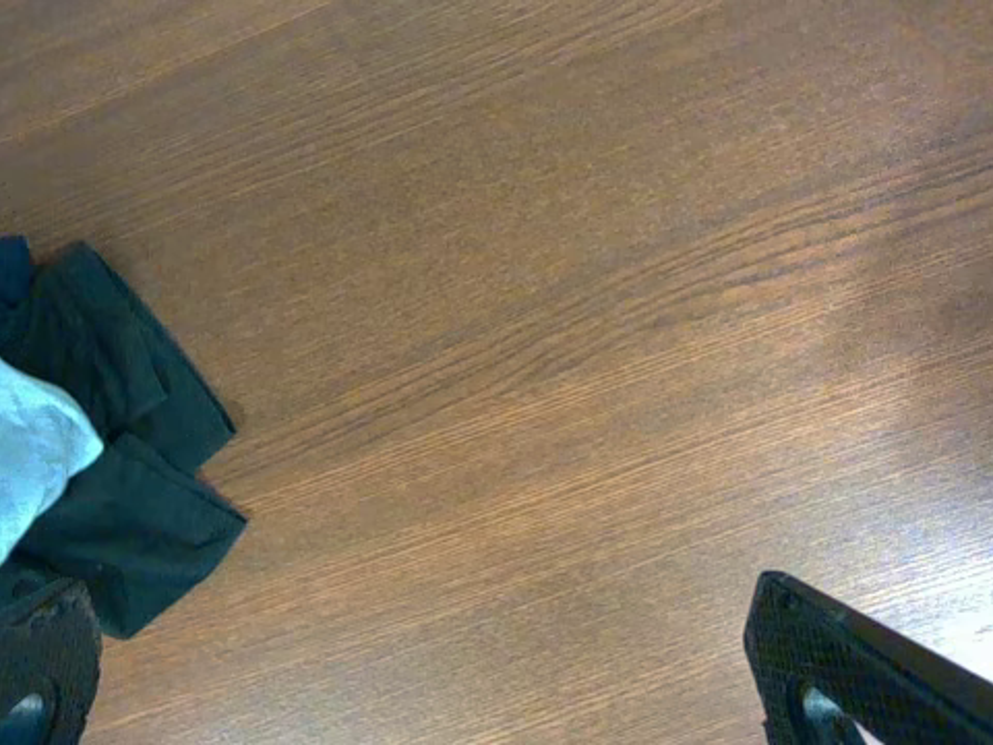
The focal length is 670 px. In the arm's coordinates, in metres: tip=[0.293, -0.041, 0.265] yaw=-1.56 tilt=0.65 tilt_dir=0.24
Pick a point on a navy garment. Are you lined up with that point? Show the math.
Navy garment: at (118, 394)
Where the gripper would land if lowered straight down: (509, 523)
Error right in the picture ≈ -0.225 m
Error up in the picture ≈ 0.069 m
Picture right, in the arm's axes = (cos(yaw), sin(yaw)) = (cos(-1.56), sin(-1.56)) = (0.011, -1.000)
Picture up, in the arm's axes = (-sin(yaw), cos(yaw)) = (1.000, 0.011)
Move = error right × picture right + error up × picture up = -0.225 × (0.011, -1.000) + 0.069 × (1.000, 0.011) = (0.067, 0.226) m
Target = tip + move = (0.293, -0.041) + (0.067, 0.226) = (0.360, 0.185) m
Length of the move = √(0.067² + 0.226²) = 0.236 m
Lined up (within 0.02 m)? 0.236 ≥ 0.02, so no
